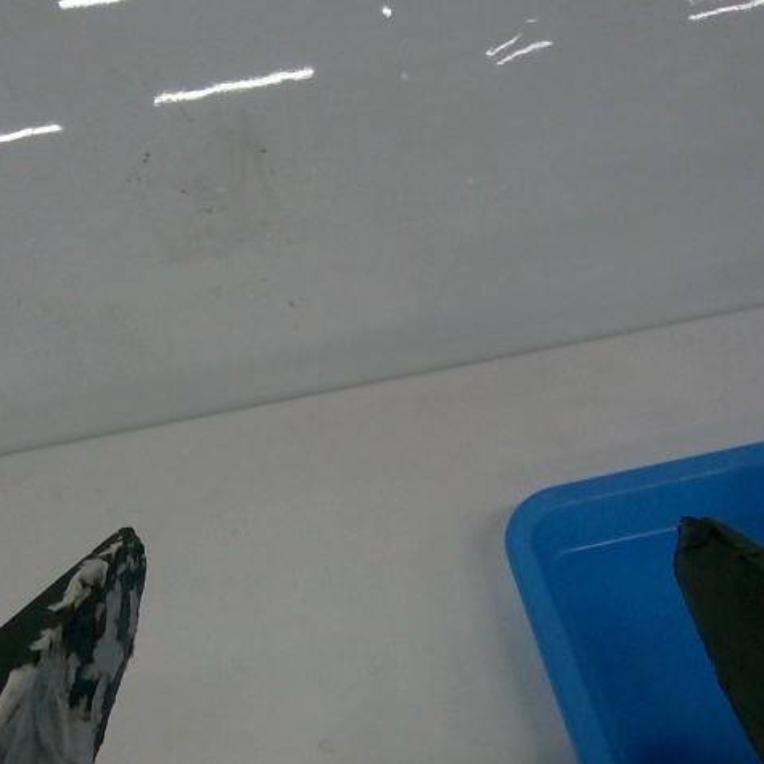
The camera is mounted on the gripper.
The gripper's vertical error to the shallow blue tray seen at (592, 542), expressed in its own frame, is 17.3 cm down.
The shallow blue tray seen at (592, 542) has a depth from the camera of 34.9 cm.
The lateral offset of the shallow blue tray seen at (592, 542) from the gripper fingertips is 11.7 cm to the right.
